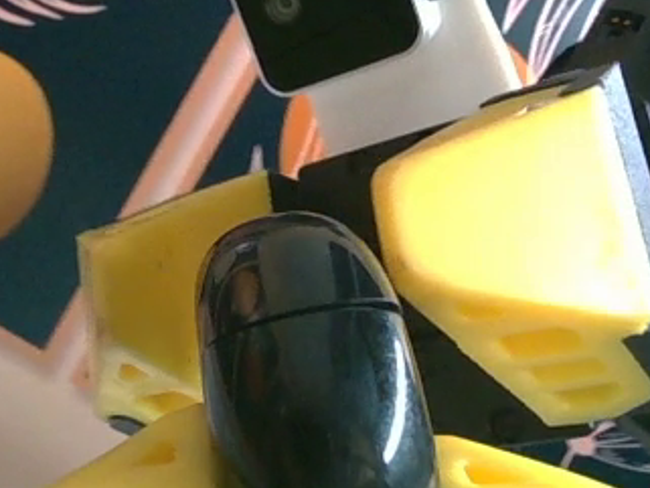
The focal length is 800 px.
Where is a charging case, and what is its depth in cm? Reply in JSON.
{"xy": [312, 422], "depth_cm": 6.7}
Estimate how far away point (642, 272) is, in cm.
10.2
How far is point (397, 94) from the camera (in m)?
0.185
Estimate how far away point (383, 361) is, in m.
0.071
